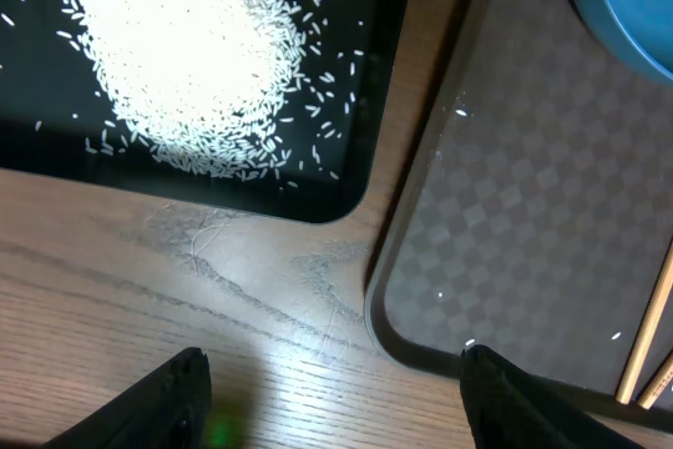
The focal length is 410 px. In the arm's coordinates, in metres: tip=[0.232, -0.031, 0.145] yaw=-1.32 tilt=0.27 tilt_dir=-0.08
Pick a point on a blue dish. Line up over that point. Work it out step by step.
Blue dish: pixel (666, 35)
Going straight down, the gripper lands at: (307, 228)
Error right in the picture ≈ 0.209 m
Error up in the picture ≈ 0.116 m
Picture right, in the arm's axes = (cos(yaw), sin(yaw)) = (cos(-1.32), sin(-1.32)) = (0.248, -0.969)
Picture up, in the arm's axes = (-sin(yaw), cos(yaw)) = (0.969, 0.248)
Move = error right · picture right + error up · picture up = 0.209 · (0.248, -0.969) + 0.116 · (0.969, 0.248) = (0.164, -0.174) m
Goal = tip + move = (0.232, -0.031) + (0.164, -0.174) = (0.396, -0.205) m
Distance to move = √(0.164² + (-0.174)²) = 0.239 m
Already lined up (within 0.02 m)? 0.239 ≥ 0.02, so no
